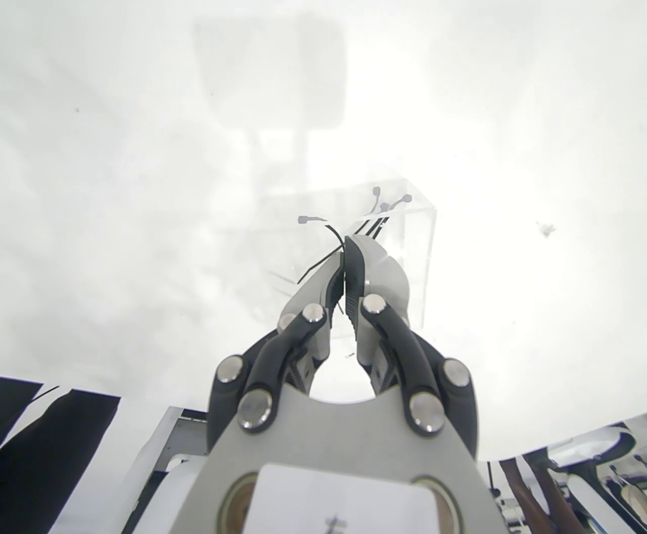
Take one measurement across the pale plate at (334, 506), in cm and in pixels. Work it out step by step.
Physical size ≈ 3.5 cm
Opposite edges: (251, 499), (436, 499)
Size in the image = 436 − 251 = 185 px
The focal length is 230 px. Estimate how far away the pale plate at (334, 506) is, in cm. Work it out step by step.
Depth = focal length × physical size / size in the image = 230 × 3.5 / 185 = 4.4 cm
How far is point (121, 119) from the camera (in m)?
0.115
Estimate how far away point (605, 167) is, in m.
0.139
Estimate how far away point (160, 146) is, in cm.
12.3
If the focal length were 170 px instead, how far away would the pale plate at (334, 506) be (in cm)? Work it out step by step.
Depth = focal length × physical size / size in the image = 170 × 3.5 / 185 = 3.2 cm
